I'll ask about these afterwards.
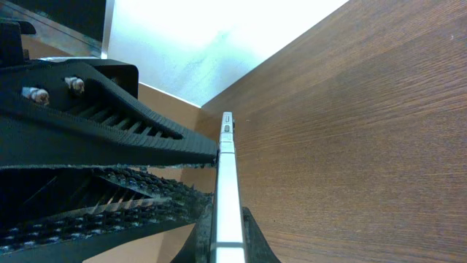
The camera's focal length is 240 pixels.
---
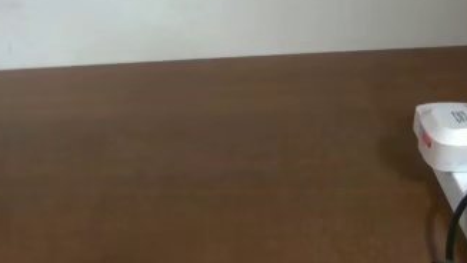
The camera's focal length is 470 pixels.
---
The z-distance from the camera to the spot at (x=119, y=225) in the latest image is 14.2 inches.
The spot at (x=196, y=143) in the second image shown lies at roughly 17.8 inches from the camera.
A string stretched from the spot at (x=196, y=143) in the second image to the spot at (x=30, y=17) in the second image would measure 13.0 inches.
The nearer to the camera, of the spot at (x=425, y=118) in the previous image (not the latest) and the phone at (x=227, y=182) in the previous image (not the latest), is the phone at (x=227, y=182) in the previous image (not the latest).
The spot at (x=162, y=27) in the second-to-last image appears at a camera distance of 22.4 inches.
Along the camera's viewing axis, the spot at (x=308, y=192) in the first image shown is 13.2 inches out.
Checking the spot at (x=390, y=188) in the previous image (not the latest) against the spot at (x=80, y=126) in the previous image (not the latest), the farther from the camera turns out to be the spot at (x=390, y=188) in the previous image (not the latest).
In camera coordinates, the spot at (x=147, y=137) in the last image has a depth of 18.5 inches.
